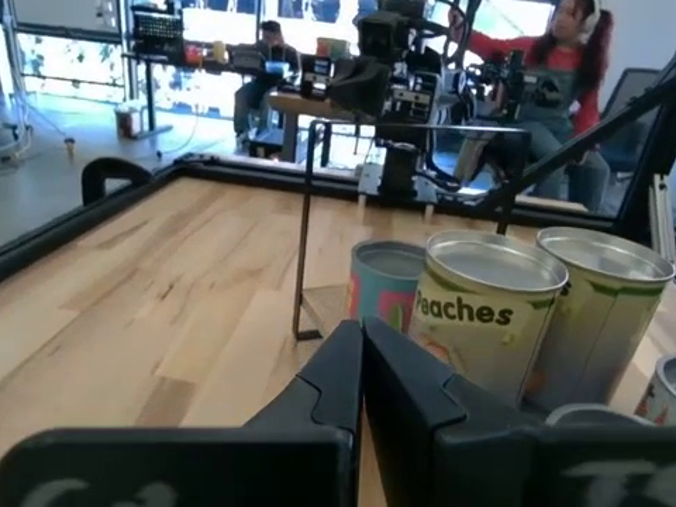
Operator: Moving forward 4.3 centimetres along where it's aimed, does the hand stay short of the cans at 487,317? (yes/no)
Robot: yes
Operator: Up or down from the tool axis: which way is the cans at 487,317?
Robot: down
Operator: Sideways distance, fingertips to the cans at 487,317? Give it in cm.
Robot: right: 6.9 centimetres
